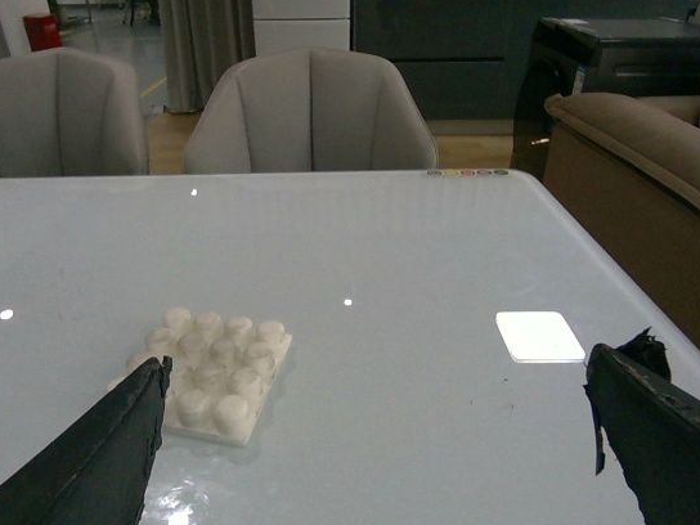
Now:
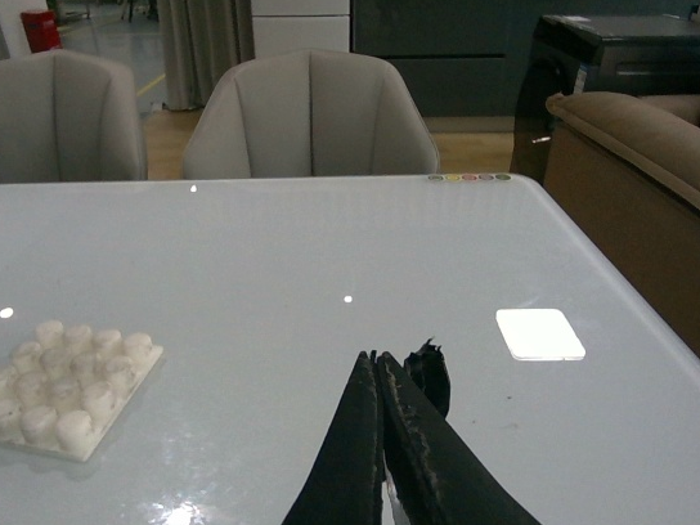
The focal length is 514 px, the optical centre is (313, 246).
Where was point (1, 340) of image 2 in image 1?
[9, 328]
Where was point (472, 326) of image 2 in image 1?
[471, 313]
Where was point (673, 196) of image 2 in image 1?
[671, 193]
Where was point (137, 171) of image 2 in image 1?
[138, 167]
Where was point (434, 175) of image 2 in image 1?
[433, 170]
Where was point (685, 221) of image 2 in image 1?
[683, 219]
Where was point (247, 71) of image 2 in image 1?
[248, 68]
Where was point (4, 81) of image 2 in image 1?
[8, 79]
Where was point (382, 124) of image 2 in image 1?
[382, 120]
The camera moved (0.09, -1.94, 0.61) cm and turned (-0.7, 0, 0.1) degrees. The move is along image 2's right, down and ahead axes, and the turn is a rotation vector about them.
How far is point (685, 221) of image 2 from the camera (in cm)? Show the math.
Match in image 1: (683, 219)
Lens distortion: small
Without the rotation = (683, 219) rotated by (0.7, 0, -0.1) degrees = (683, 212)
Disparity in y = 212 - 221 = -9 px, too small to triangulate
Depth ≈ 101.6 cm
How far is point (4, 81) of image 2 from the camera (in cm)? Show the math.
Match in image 1: (8, 79)
Lens distortion: small
Without the rotation = (8, 79) rotated by (0.7, 0, -0.1) degrees = (6, 73)
Disparity in y = 73 - 81 = -8 px, too small to triangulate
Depth ≈ 105.6 cm
